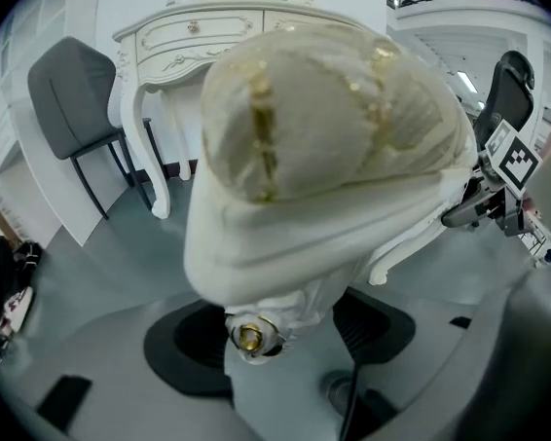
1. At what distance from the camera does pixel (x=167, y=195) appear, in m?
0.582 meters
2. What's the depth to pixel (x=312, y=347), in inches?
11.1 inches
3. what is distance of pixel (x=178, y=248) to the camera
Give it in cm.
49.3 centimeters
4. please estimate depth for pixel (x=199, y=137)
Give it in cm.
77.3 centimeters
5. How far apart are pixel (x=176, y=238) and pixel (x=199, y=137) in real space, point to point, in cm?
62.8 centimeters
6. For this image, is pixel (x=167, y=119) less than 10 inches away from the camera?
no
